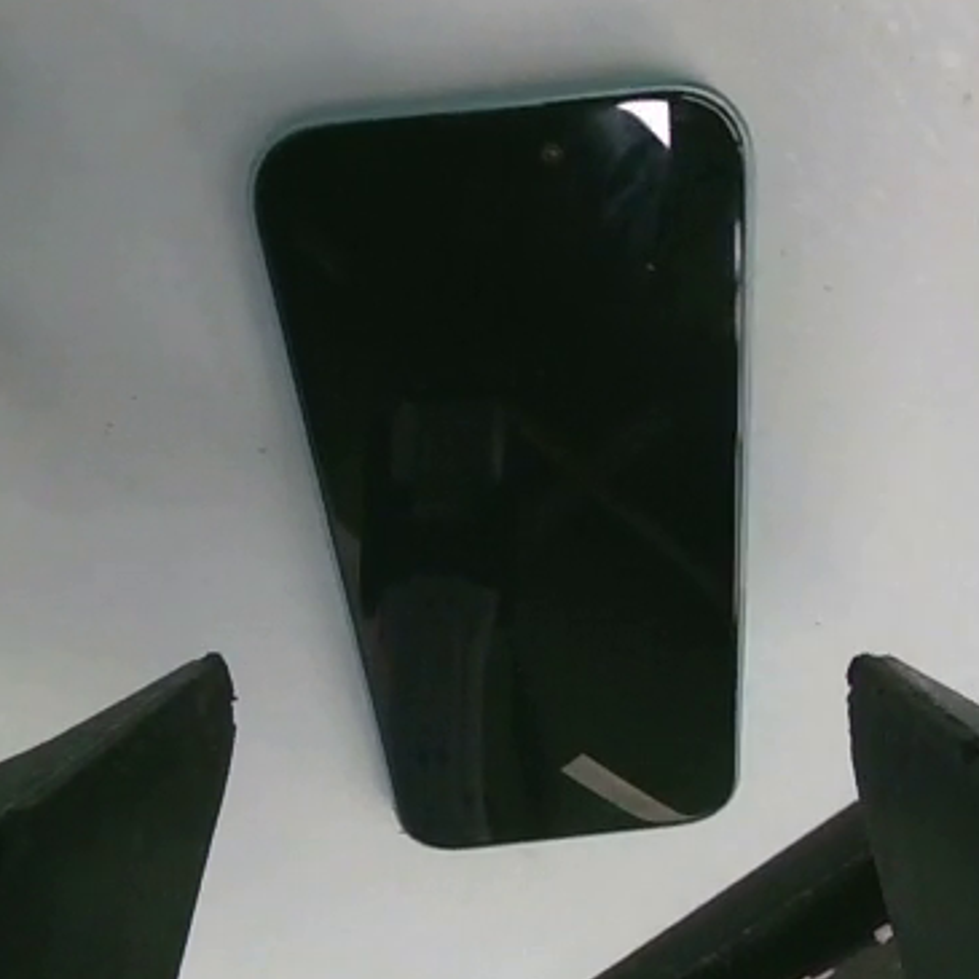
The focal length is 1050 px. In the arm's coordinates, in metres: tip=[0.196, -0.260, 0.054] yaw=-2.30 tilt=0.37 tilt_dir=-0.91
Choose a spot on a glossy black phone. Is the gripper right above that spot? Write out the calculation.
Glossy black phone: at (505, 285)
Going straight down, the gripper lands at: (526, 558)
Gap right in the image ≈ -0.003 m
Gap up in the image ≈ 0.048 m
Image right, in the arm's axes = (cos(yaw), sin(yaw)) = (cos(-2.30), sin(-2.30)) = (-0.666, -0.746)
Image up, in the arm's axes = (-sin(yaw), cos(yaw)) = (0.746, -0.666)
Move = gap right × image right + gap up × image up = -0.003 × (-0.666, -0.746) + 0.048 × (0.746, -0.666) = (0.038, -0.030) m
Target = tip + move = (0.196, -0.260) + (0.038, -0.030) = (0.234, -0.290) m
Length of the move = √(0.038² + (-0.030)²) = 0.048 m
Lined up (within 0.02 m)? 0.048 ≥ 0.02, so no
